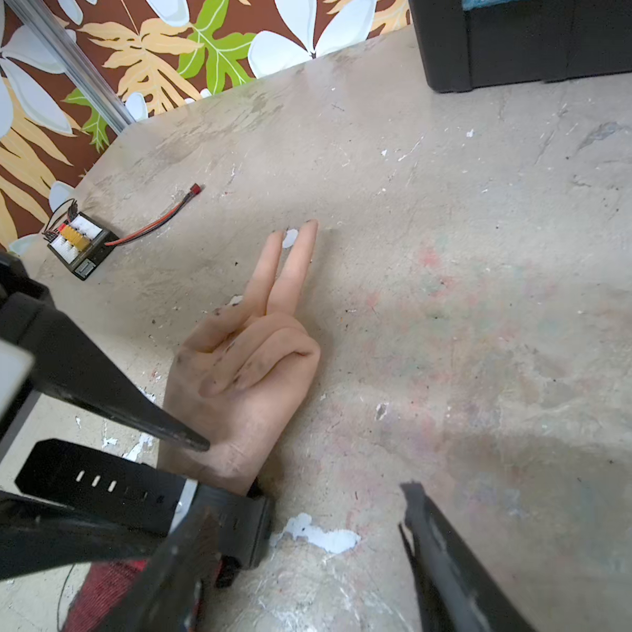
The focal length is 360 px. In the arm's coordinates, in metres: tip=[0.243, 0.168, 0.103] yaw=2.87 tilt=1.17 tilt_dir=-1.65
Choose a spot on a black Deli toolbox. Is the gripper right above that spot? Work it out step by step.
Black Deli toolbox: at (520, 40)
Going straight down, the gripper lands at: (397, 558)
Offset right in the picture ≈ 0.148 m
Offset up in the picture ≈ 0.298 m
Picture right, in the arm's axes = (cos(yaw), sin(yaw)) = (cos(2.87), sin(2.87)) = (-0.963, 0.268)
Picture up, in the arm's axes = (-sin(yaw), cos(yaw)) = (-0.268, -0.963)
Move = offset right * picture right + offset up * picture up = 0.148 * (-0.963, 0.268) + 0.298 * (-0.268, -0.963) = (-0.222, -0.247) m
Target = tip + move = (0.243, 0.168) + (-0.222, -0.247) = (0.021, -0.079) m
Distance to move = sqrt((-0.222)^2 + (-0.247)^2) = 0.332 m
Lined up (within 0.02 m)? 0.332 >= 0.02, so no
